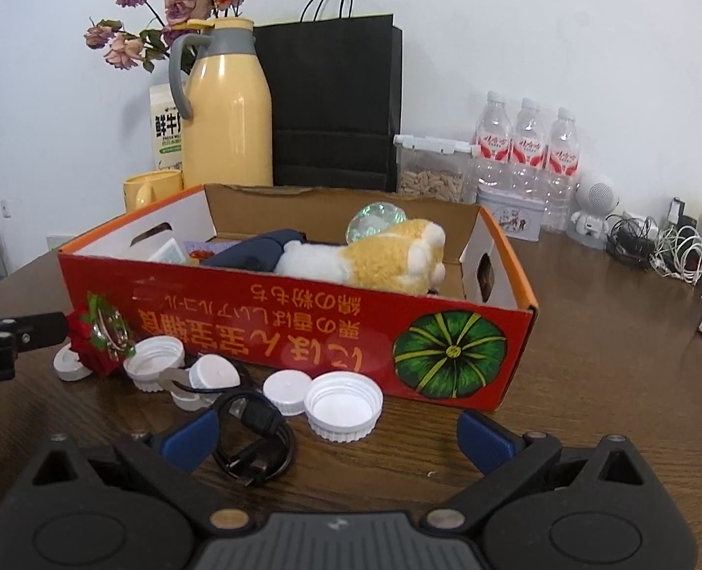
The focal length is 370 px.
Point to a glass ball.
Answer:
[373,217]

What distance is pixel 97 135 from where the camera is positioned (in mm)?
797

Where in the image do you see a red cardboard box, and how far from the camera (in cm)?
(288, 324), 19.8 cm

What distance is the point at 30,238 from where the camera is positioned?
3.508ft

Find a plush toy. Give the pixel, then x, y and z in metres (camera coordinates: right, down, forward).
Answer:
(378, 260), at (0.017, -0.015, 0.226)

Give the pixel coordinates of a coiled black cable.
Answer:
[252, 442]

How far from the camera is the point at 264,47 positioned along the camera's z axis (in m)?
0.531

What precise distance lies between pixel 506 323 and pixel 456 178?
0.398m

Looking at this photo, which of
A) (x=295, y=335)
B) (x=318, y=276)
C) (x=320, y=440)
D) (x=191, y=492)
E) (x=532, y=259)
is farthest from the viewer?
(x=532, y=259)

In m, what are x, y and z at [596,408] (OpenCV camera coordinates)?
(0.170, 0.079, 0.202)

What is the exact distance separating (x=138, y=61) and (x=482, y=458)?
750 millimetres

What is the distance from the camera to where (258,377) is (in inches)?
8.48

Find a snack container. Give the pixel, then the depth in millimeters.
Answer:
(432, 170), 523 millimeters

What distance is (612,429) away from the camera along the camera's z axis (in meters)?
0.184

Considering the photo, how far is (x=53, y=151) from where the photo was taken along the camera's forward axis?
861 mm

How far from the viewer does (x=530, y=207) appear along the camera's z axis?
1.651 ft

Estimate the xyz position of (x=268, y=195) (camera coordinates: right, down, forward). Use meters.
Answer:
(-0.094, -0.104, 0.410)

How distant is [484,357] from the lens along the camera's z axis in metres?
0.182

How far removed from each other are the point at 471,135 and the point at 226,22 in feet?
1.469

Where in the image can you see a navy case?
(250, 254)

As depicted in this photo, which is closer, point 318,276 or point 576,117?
point 318,276

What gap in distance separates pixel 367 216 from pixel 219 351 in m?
0.199

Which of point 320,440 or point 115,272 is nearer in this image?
point 320,440
